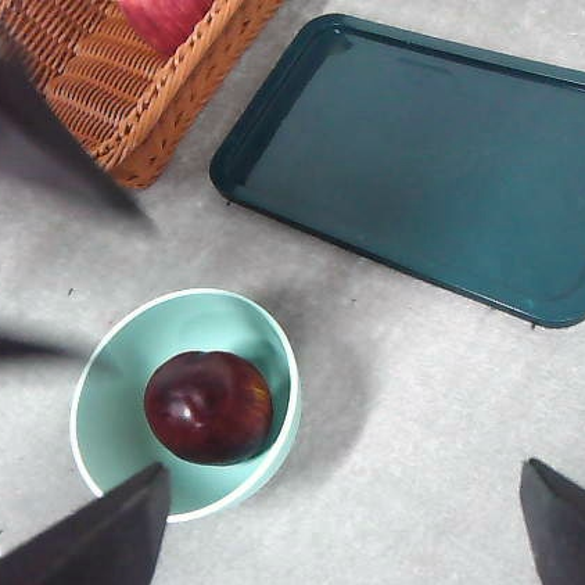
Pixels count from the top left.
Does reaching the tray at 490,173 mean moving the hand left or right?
right
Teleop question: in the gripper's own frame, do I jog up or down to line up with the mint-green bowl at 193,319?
down
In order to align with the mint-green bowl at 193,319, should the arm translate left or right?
left
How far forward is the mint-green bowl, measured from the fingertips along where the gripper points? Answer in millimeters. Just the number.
231
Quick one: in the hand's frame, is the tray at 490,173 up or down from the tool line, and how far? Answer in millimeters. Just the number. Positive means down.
-23
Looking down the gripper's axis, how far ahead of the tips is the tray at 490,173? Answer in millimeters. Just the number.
288
